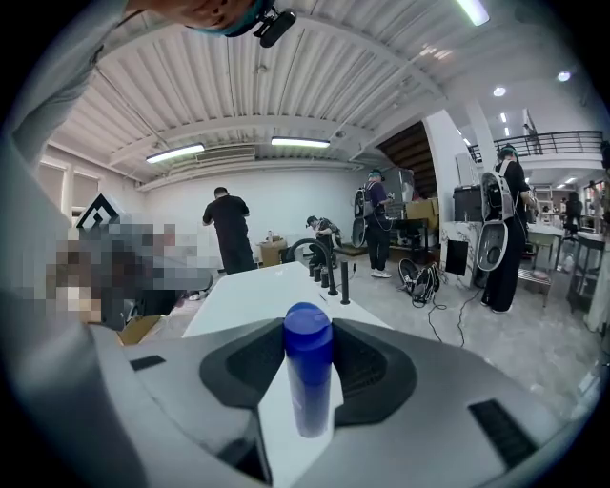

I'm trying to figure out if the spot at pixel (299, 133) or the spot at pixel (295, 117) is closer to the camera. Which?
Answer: The spot at pixel (295, 117)
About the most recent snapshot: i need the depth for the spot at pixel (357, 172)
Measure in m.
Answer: 4.46 meters
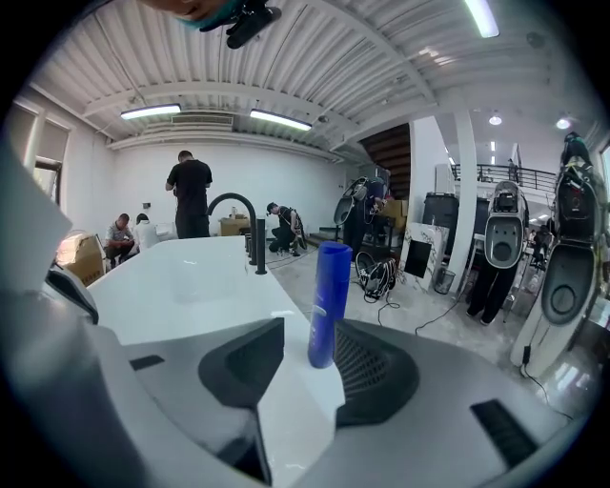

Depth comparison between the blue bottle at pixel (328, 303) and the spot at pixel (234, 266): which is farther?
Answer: The spot at pixel (234, 266)
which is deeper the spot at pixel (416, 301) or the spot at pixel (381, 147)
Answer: The spot at pixel (381, 147)
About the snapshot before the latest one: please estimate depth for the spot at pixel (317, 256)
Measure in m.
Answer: 2.98 meters
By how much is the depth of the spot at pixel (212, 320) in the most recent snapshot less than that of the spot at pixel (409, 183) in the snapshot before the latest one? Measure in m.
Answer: 1.84 meters
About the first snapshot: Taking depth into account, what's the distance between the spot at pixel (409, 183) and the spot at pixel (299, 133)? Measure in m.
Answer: 2.67 meters
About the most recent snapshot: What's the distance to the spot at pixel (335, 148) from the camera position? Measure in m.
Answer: 3.32 meters
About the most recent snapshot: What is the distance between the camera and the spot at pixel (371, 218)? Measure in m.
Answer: 2.09 meters
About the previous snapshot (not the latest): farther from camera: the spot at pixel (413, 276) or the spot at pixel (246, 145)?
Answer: The spot at pixel (246, 145)
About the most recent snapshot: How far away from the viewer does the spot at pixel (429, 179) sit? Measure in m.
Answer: 2.24 meters
